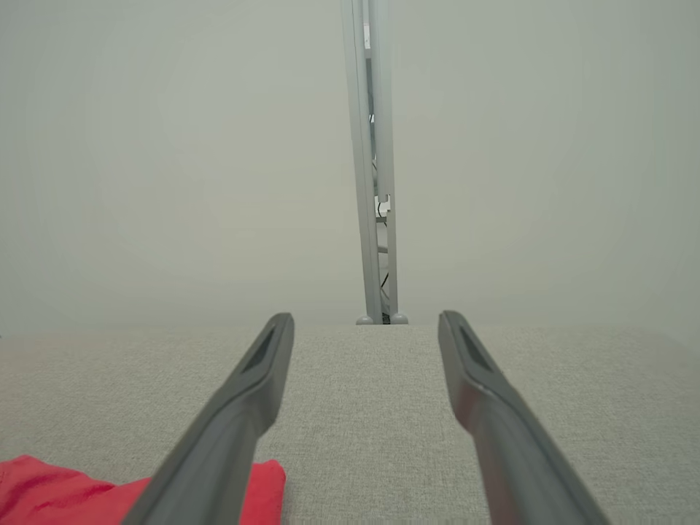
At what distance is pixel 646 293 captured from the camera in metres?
0.70

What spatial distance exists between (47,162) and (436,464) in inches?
35.66

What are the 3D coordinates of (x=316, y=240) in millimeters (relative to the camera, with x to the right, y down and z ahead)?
(-69, -43, 742)

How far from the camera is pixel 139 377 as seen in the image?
1.252 feet

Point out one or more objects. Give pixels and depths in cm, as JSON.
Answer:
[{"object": "grey table", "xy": [369, 437], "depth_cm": 26.5}, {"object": "red garment", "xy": [56, 492], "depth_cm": 22.0}]

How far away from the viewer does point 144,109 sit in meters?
0.70

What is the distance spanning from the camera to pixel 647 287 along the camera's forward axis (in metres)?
0.69

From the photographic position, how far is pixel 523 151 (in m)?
0.65

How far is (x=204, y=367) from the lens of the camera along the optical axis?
0.39 m

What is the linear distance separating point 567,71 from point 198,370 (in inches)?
28.29

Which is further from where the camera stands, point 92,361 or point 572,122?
point 572,122

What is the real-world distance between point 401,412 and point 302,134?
0.55m

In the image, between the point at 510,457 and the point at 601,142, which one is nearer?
the point at 510,457

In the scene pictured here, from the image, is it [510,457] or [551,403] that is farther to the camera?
[551,403]

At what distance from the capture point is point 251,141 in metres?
0.70

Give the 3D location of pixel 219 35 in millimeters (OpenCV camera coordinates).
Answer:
(-225, -392, 651)

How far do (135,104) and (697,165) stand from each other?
3.372ft

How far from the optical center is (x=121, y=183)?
2.436 ft
